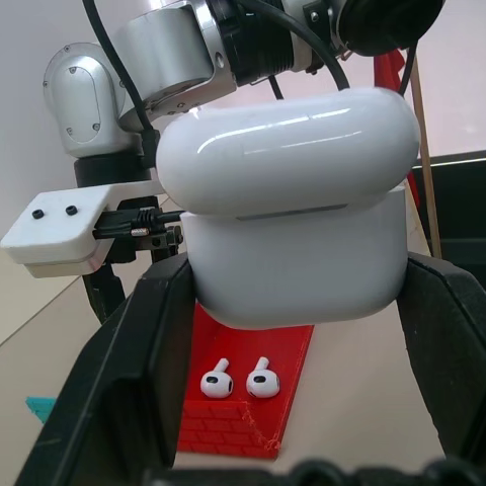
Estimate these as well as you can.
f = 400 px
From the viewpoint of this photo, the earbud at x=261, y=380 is 215 millimeters away.
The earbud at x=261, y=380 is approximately 16 millimeters in width.
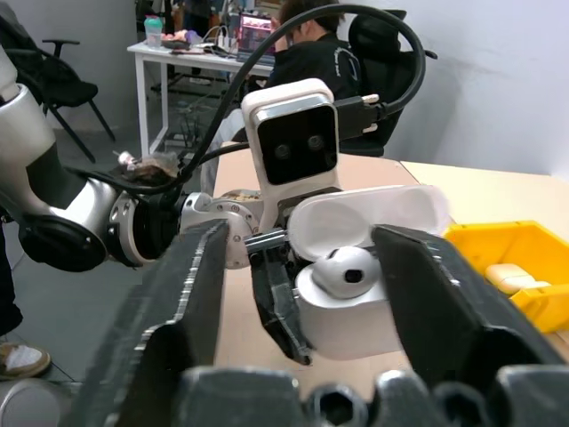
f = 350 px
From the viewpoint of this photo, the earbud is 109 millimeters away.
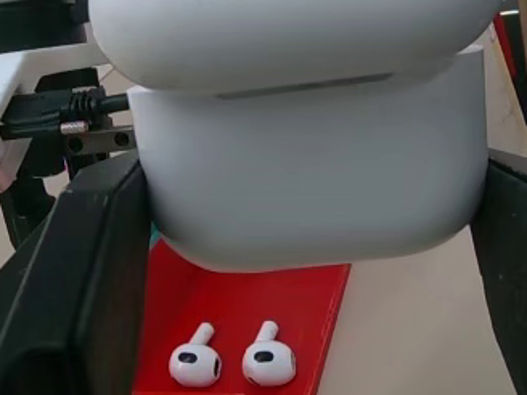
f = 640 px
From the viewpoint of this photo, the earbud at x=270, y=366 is 209 millimeters away.
